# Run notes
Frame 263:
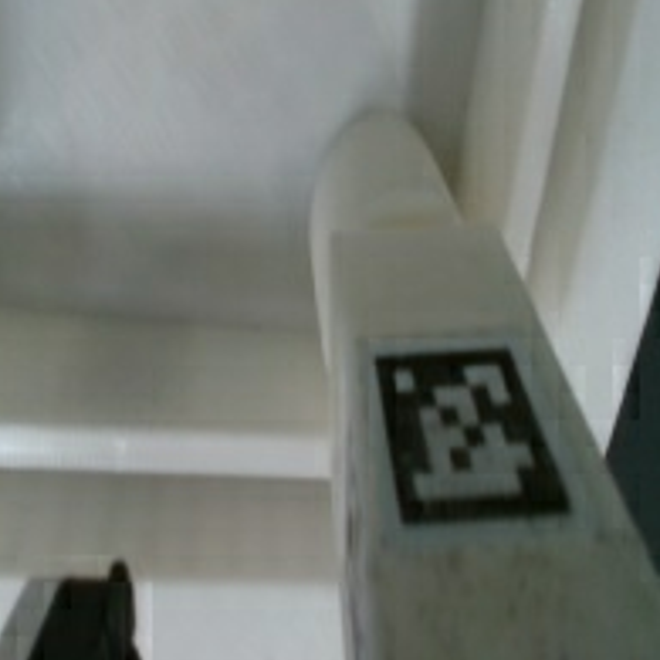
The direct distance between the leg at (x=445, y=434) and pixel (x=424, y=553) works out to 0.5 in.
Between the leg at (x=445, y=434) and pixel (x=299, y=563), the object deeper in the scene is pixel (x=299, y=563).
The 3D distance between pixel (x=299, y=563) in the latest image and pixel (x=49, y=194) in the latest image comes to 3.0 in.
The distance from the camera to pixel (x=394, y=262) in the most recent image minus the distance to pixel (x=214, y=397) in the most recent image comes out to -1.3 in.
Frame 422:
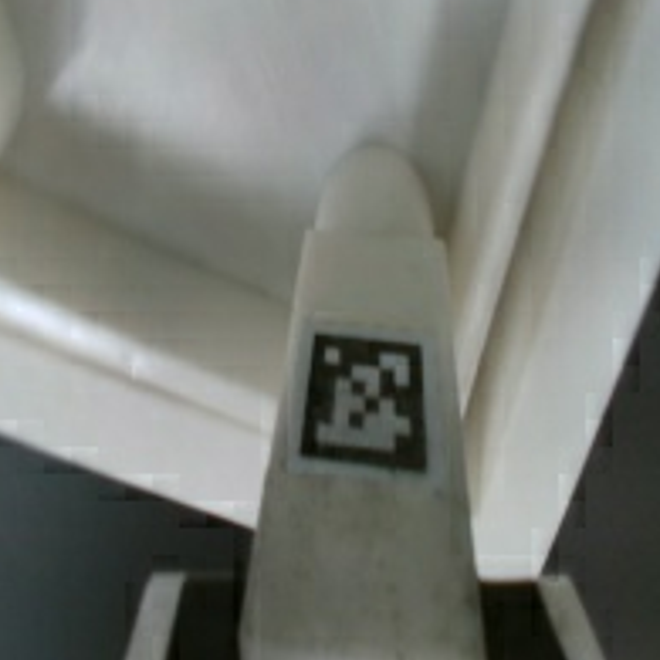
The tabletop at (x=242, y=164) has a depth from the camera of 5.7 in.
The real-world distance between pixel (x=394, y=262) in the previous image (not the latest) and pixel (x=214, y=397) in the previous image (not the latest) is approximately 2.0 in.
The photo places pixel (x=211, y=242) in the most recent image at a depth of 6.0 in.
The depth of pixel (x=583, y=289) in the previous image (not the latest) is 4.6 in.
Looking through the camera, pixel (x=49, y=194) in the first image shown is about 4.8 in away.
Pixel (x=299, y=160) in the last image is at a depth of 5.6 in.
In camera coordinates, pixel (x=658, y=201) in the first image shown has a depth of 4.4 in.
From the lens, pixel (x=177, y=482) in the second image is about 5.9 in away.
